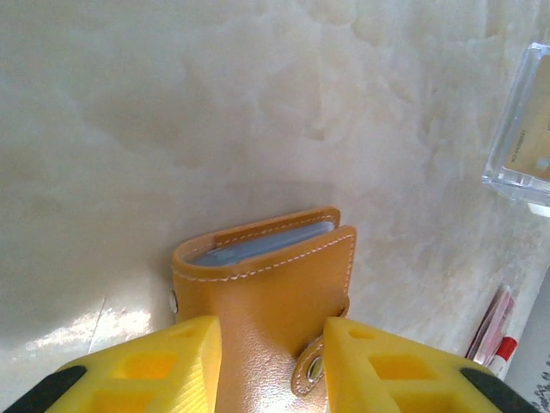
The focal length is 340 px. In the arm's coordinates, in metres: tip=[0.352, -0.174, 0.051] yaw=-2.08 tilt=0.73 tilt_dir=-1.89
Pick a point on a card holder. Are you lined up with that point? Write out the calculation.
Card holder: pixel (271, 298)
Going straight down, the gripper lands at: (248, 314)
Offset right in the picture ≈ 0.009 m
Offset up in the picture ≈ 0.002 m
Picture right, in the arm's axes = (cos(yaw), sin(yaw)) = (cos(-2.08), sin(-2.08)) = (-0.487, -0.873)
Picture up, in the arm's axes = (-sin(yaw), cos(yaw)) = (0.873, -0.487)
Move = offset right * picture right + offset up * picture up = 0.009 * (-0.487, -0.873) + 0.002 * (0.873, -0.487) = (-0.003, -0.009) m
Goal = tip + move = (0.352, -0.174) + (-0.003, -0.009) = (0.349, -0.183) m
Distance to move = sqrt((-0.003)^2 + (-0.009)^2) = 0.009 m
Lined up (within 0.02 m)? 0.009 < 0.02, so yes
